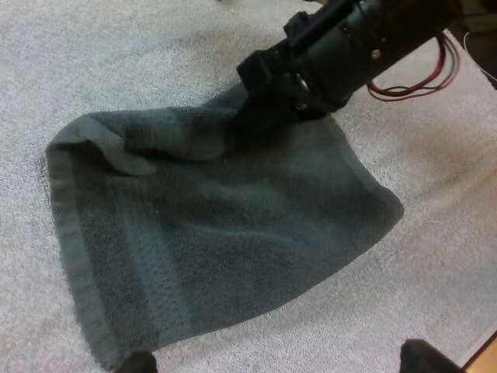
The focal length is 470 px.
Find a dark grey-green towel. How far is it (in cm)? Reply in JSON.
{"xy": [189, 237], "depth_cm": 36.6}
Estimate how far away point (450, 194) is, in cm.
48.9
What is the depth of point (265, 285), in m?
0.373
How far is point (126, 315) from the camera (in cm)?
32.7
